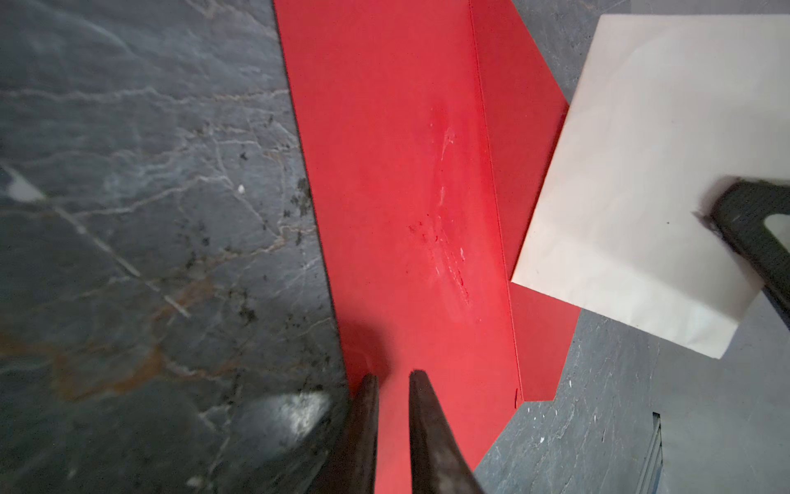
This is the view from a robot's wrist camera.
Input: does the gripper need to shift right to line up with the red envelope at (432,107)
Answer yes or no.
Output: yes
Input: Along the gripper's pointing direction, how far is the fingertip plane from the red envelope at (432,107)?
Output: about 72 millimetres
